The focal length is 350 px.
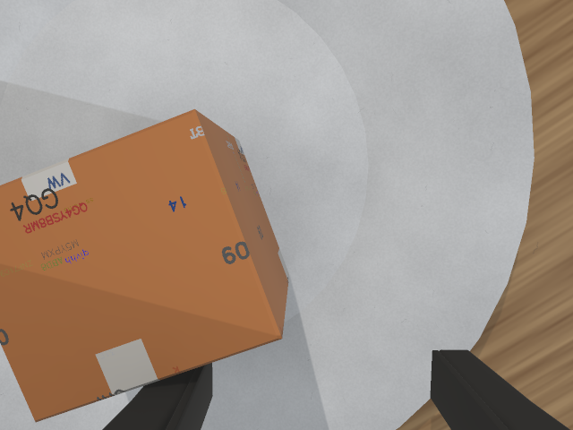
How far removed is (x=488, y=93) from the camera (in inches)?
4.67

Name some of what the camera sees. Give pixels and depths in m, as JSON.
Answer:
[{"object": "plate", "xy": [336, 166], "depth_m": 0.132}, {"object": "box", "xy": [135, 265], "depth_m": 0.079}]

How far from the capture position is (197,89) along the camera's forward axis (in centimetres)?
13.1

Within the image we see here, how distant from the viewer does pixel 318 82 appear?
12.9cm

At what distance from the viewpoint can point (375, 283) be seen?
0.430ft

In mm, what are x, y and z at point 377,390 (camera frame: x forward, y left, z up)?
(130, -34, -65)

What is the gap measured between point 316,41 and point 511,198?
0.291ft

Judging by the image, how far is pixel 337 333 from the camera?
0.437 ft

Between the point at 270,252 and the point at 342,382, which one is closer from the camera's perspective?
the point at 270,252

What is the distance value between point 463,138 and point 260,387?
0.119 metres

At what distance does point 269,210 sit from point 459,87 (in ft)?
0.261

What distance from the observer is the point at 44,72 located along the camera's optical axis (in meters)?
0.133

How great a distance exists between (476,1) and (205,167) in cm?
10.8

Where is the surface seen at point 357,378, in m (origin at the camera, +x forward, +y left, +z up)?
(0.131, -0.027, -0.061)

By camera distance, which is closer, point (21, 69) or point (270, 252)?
point (270, 252)

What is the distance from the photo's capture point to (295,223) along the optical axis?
0.135 meters

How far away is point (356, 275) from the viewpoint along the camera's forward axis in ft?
0.437
